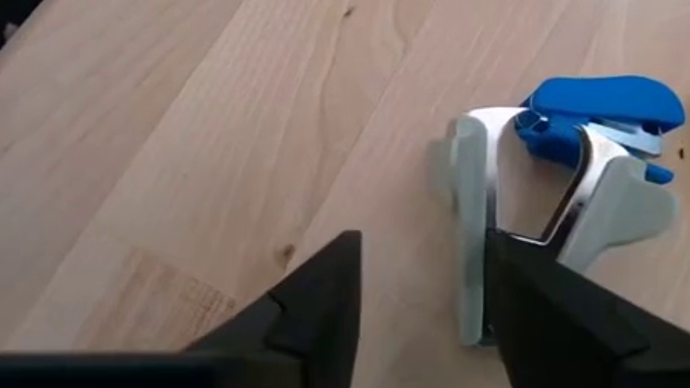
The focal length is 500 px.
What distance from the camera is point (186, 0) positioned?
135mm

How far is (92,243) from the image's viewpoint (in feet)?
0.394

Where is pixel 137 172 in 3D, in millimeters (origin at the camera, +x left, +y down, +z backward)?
(50, -5, -124)

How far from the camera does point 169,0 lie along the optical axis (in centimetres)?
13.5

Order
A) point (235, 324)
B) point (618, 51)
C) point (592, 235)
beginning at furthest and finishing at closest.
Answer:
point (618, 51)
point (592, 235)
point (235, 324)

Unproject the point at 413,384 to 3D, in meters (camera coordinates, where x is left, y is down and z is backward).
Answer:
(-0.016, 0.044, -0.116)

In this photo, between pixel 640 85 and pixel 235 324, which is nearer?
pixel 235 324

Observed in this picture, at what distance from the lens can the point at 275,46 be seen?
0.133 m

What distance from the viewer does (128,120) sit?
12.7cm

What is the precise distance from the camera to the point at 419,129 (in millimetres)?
130

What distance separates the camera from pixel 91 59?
13.0cm

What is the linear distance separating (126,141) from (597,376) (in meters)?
0.113

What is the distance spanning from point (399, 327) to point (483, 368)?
0.022 metres

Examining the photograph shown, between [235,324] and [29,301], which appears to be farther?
[29,301]

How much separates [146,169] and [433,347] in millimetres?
81

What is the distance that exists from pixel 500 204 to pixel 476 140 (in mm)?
20

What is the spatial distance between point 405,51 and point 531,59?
36mm

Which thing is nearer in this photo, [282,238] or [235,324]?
[235,324]

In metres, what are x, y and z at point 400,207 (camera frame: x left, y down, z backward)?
(-0.014, 0.003, -0.125)

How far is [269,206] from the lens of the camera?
4.87 inches

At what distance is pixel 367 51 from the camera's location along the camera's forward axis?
0.441 ft

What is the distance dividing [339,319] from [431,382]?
0.165ft

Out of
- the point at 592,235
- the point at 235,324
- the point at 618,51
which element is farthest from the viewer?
the point at 618,51
